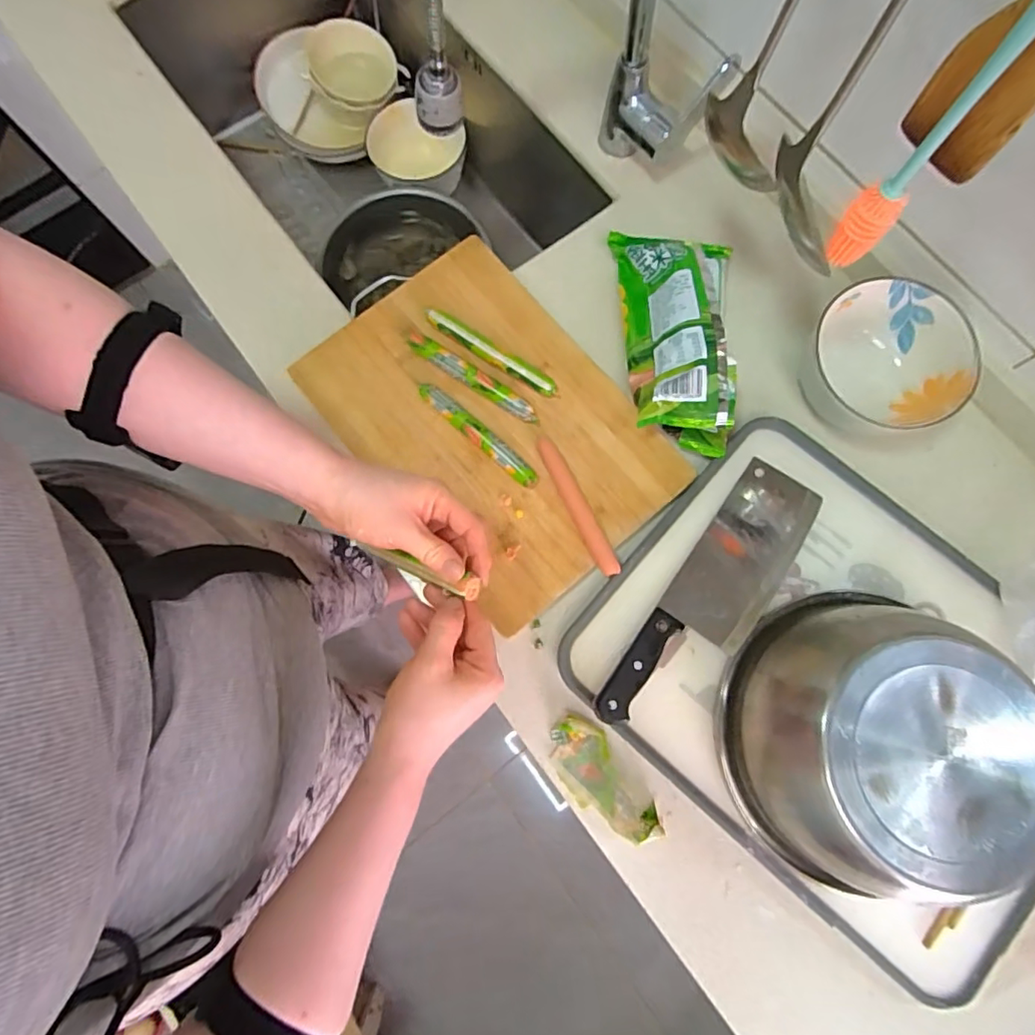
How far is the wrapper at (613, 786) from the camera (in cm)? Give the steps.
Edge pixels: (555, 720), (647, 840)
Real span ~ 13.5 cm
Apparent span = sqrt((647 - 555)**2 + (840 - 720)**2) = 151 px
Focal length ~ 570 px
Depth = focal length * real span / apparent span = 570 * 13.5 / 151 = 51.0 cm
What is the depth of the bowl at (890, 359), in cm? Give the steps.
Edge pixels: (801, 369), (982, 369)
Real span ~ 17.9 cm
Apparent span = 982 - 801 = 181 px
Depth = focal length * real span / apparent span = 570 * 17.9 / 181 = 56.4 cm
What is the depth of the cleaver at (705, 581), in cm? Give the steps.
Edge pixels: (780, 471), (611, 725)
Real span ~ 28.4 cm
Apparent span = sqrt((780 - 611)**2 + (725 - 471)**2) = 305 px
Depth = focal length * real span / apparent span = 570 * 28.4 / 305 = 53.1 cm
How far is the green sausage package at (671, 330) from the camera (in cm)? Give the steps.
Edge pixels: (676, 240), (686, 450)
Real span ~ 20.9 cm
Apparent span = sqrt((686 - 676)**2 + (450 - 240)**2) = 210 px
Depth = focal length * real span / apparent span = 570 * 20.9 / 210 = 56.7 cm
